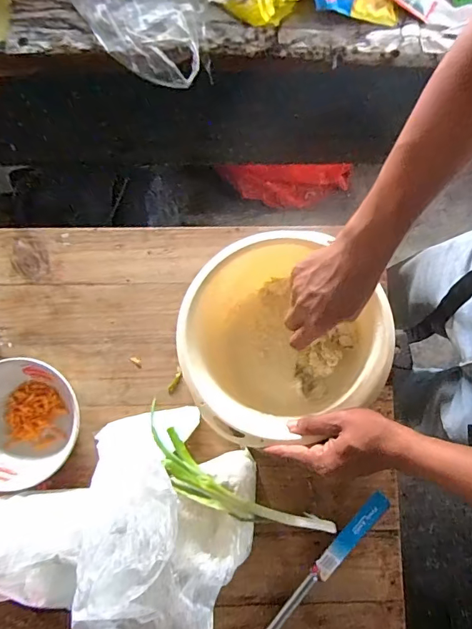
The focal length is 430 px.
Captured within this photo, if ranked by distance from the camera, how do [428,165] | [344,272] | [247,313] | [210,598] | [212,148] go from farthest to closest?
[212,148], [247,313], [210,598], [344,272], [428,165]

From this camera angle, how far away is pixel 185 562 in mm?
488

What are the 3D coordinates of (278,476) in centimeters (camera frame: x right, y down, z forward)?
(6.1, 22.0, 55.8)

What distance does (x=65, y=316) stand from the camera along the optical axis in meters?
0.672

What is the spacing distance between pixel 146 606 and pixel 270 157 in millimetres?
1122

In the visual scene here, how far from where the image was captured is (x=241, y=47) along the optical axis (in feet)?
2.472

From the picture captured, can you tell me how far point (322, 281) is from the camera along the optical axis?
0.448m

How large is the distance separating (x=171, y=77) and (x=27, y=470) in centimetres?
62.0

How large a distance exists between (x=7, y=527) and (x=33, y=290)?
319 mm

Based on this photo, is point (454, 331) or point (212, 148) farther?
point (212, 148)

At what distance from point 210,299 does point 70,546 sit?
1.100 ft

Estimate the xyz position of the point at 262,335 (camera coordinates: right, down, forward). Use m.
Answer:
(0.043, 0.033, 0.594)

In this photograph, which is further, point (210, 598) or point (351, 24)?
point (351, 24)

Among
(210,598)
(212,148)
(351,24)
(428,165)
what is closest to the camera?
(428,165)

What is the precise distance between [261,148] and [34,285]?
773 mm

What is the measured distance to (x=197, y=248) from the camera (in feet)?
2.181

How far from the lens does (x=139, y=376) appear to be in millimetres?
629

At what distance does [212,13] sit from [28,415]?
67.4cm

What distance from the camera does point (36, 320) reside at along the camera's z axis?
0.676 meters

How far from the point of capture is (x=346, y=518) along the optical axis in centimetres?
52.7

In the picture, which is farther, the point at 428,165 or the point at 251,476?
the point at 251,476

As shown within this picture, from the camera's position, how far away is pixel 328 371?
544 mm

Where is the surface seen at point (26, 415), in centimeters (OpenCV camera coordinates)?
(-26.3, 13.8, 61.7)
